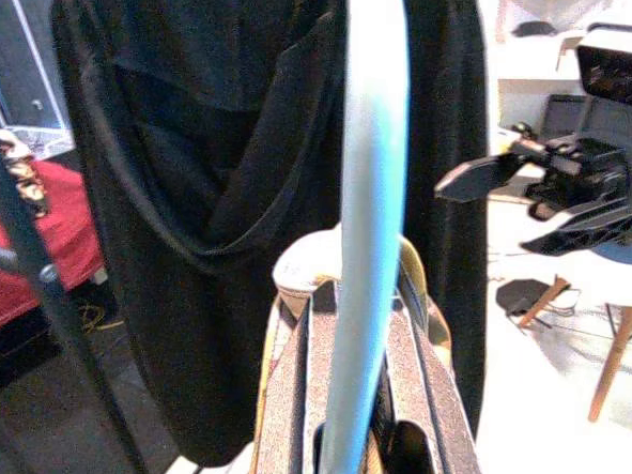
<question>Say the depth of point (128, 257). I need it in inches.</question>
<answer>Depth: 17.9 inches.</answer>
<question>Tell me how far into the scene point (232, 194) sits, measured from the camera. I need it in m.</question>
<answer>Looks like 0.396 meters.</answer>
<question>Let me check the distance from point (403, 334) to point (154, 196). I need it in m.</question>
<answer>About 0.388 meters.</answer>
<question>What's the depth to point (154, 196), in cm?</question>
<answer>Around 42.1 centimeters.</answer>
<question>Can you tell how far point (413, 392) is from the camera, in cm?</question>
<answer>I'd estimate 7.0 centimeters.</answer>
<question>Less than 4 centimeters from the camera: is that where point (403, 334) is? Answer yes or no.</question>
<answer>no</answer>
